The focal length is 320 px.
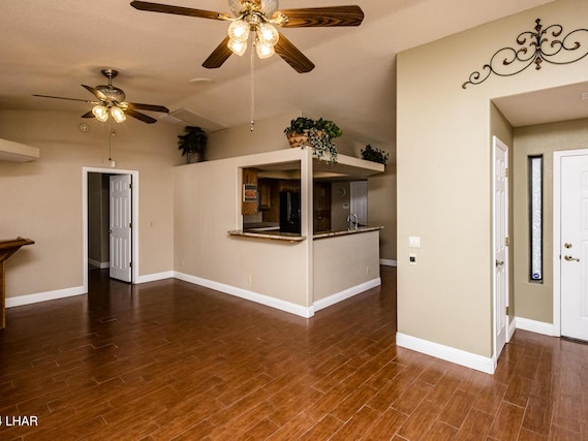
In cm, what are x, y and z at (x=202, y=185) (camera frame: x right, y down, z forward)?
(-166, -64, 578)

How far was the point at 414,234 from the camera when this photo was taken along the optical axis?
3.18 metres

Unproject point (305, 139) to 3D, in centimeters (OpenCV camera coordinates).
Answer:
(15, -102, 403)

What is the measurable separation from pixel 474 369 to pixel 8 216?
6.15 m

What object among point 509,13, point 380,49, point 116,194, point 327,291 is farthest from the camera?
point 116,194

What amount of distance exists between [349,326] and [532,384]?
180 centimetres

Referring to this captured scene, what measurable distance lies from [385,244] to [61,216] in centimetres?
664

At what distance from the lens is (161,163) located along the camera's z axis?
20.7 feet

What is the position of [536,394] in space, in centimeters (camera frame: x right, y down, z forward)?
(187, 134, 246)

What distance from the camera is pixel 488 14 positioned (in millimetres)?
2585

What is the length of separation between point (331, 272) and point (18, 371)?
358cm

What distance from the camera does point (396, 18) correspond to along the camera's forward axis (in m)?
2.76

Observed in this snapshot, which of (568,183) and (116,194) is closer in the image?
(568,183)

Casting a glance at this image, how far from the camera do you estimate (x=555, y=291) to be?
349 centimetres

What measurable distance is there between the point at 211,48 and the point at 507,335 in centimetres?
430

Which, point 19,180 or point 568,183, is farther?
point 19,180

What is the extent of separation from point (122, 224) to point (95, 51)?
3.83 meters

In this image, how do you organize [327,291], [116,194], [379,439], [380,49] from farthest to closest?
1. [116,194]
2. [327,291]
3. [380,49]
4. [379,439]

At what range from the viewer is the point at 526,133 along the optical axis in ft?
11.8

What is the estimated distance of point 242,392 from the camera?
2.51 metres

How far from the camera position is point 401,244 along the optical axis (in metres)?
3.28

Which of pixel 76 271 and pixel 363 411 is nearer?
pixel 363 411

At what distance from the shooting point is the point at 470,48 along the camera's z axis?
2.78 metres
